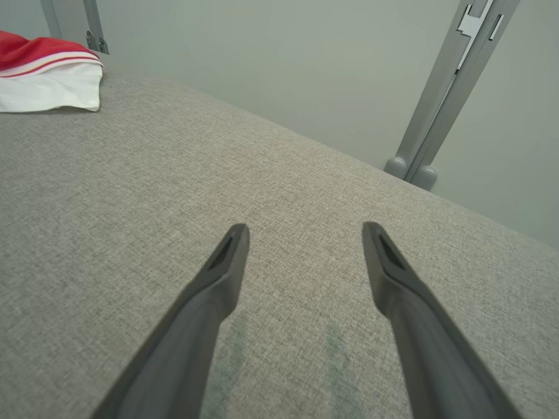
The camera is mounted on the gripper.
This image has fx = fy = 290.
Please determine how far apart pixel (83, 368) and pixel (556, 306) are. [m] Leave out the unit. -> 0.251
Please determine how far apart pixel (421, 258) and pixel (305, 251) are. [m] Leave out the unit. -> 0.076
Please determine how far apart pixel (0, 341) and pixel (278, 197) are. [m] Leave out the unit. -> 0.155
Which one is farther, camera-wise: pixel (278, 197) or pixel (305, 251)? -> pixel (278, 197)
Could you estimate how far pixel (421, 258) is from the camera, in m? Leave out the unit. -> 0.179
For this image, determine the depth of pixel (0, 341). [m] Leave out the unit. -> 0.117
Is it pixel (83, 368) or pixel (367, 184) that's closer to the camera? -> pixel (83, 368)
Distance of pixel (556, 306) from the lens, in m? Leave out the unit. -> 0.162
